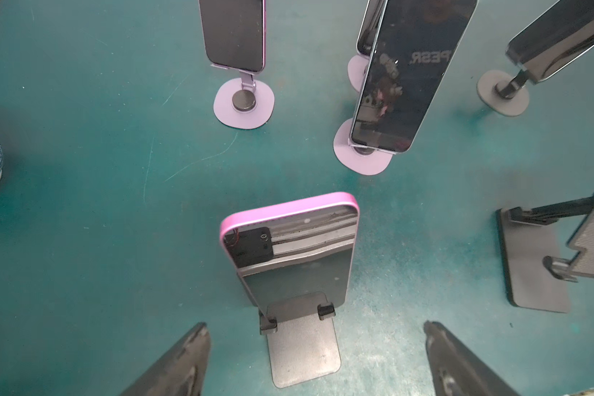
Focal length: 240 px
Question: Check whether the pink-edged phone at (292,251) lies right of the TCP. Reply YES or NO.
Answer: NO

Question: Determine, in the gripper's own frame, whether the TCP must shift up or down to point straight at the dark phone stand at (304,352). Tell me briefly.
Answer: The gripper should go down.

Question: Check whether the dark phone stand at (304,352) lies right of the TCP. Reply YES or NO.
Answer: NO

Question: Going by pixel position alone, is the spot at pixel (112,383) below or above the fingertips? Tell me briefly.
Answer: In the picture, the spot at pixel (112,383) is below the fingertips.

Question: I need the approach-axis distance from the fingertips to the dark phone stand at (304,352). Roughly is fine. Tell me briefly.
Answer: About 0.09 metres, forward only.

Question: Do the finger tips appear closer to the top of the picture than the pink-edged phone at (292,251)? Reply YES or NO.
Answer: NO.

